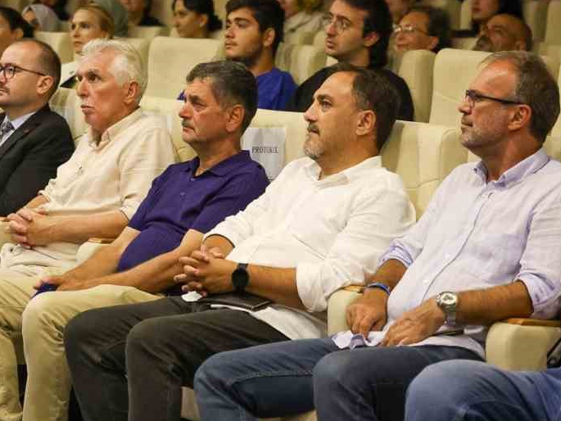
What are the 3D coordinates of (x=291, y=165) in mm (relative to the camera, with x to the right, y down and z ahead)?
(28, -114, 3981)

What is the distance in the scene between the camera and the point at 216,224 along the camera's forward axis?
13.3 feet

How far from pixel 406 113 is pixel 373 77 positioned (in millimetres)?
210

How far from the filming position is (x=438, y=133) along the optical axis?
12.6 ft

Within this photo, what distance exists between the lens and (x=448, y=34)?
6547 mm

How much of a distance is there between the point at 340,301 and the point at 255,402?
1.05 feet

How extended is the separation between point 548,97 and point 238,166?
3.11 feet

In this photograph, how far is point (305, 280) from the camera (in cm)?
363

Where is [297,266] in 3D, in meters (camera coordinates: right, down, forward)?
(0.04, 0.13, 3.66)

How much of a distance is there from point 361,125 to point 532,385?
929mm

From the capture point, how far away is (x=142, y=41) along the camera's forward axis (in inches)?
271

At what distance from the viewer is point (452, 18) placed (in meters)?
9.45

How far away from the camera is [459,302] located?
3.29m

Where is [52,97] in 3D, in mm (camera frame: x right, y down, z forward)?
(-719, -358, 4952)

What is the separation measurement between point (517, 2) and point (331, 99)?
174 inches

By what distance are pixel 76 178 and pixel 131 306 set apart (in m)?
0.79

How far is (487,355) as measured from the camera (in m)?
3.28

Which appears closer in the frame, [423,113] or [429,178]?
[429,178]

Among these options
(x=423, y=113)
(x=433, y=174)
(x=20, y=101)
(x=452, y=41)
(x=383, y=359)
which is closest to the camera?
(x=383, y=359)

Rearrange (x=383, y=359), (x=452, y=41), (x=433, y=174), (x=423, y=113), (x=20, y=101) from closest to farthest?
1. (x=383, y=359)
2. (x=433, y=174)
3. (x=20, y=101)
4. (x=423, y=113)
5. (x=452, y=41)

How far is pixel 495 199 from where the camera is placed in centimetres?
346

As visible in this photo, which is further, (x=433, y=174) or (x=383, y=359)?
(x=433, y=174)

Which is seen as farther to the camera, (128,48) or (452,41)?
(452,41)
